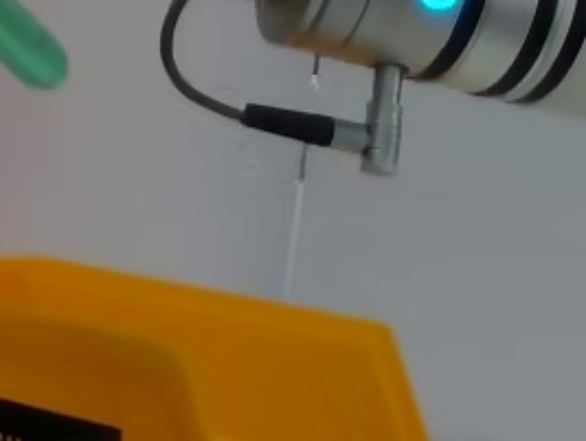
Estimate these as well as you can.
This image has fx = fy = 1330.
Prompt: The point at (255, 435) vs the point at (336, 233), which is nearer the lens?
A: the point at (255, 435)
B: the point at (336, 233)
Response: A

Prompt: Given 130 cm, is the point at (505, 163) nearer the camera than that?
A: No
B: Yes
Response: B

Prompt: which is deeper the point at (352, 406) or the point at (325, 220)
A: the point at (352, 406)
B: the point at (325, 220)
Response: B

